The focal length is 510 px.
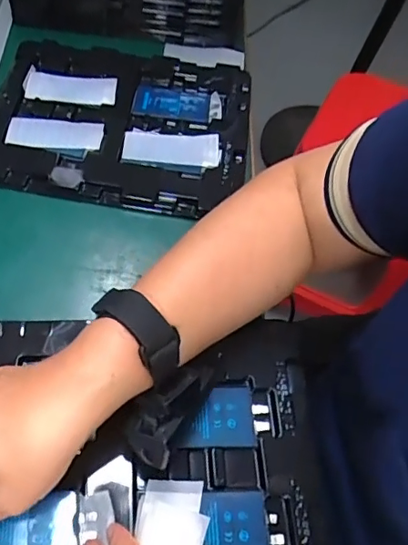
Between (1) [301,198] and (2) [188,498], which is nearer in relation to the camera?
(2) [188,498]

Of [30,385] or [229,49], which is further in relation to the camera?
[229,49]

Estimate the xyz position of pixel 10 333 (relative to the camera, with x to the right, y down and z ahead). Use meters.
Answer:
(-0.153, 0.048, 0.392)

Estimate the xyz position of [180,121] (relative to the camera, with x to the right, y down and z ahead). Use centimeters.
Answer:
(-2.7, -16.9, 57.3)

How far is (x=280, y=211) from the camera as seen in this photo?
35.2cm

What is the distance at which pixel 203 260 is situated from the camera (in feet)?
1.084

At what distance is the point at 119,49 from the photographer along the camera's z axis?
2.013ft

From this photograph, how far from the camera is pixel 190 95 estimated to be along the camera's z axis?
0.594 metres

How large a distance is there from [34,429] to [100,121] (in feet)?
1.246

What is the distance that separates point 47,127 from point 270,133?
114.7 cm

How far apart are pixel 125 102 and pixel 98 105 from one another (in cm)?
3.1

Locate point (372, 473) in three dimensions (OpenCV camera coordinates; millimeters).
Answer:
(93, 112, 304)

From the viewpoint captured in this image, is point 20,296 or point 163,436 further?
point 20,296

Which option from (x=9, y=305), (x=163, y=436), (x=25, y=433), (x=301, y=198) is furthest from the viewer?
(x=9, y=305)

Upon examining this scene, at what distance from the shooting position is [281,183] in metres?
0.366

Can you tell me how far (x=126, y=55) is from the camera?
60.4 cm

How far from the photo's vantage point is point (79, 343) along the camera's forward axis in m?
0.293

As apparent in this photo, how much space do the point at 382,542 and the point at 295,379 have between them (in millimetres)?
134

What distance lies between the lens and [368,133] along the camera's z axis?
0.324 meters

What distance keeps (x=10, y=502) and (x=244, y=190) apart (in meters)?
0.246

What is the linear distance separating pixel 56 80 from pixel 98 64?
0.181 ft

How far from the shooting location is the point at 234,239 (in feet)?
1.105

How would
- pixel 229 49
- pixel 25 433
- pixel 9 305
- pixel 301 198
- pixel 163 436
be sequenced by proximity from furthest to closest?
1. pixel 229 49
2. pixel 9 305
3. pixel 301 198
4. pixel 163 436
5. pixel 25 433
